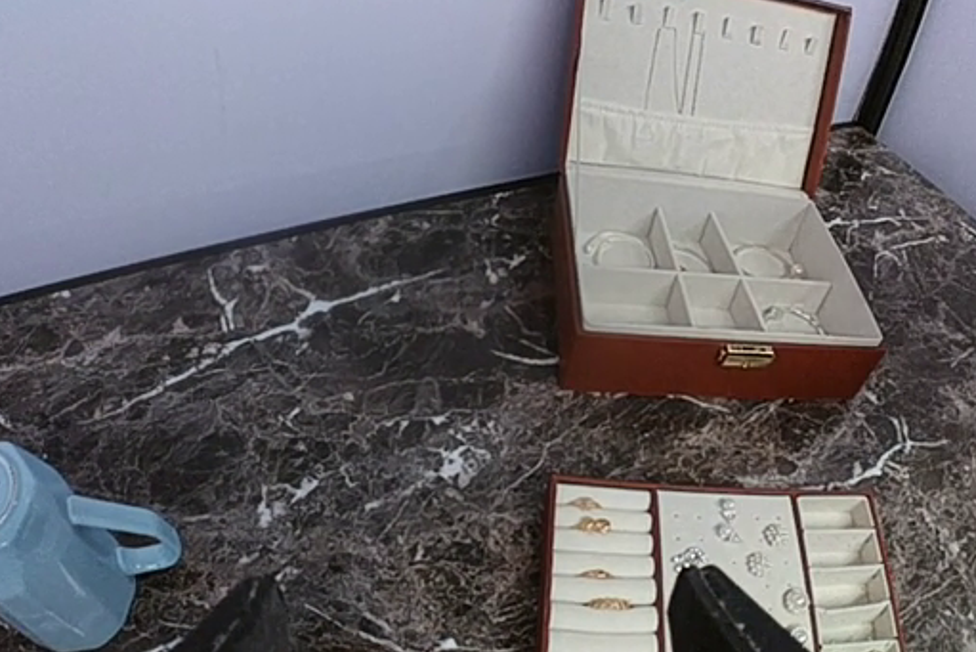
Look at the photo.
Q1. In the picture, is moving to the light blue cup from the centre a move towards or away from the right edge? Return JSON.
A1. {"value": "away from"}

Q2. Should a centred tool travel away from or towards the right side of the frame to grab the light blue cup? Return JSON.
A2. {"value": "away from"}

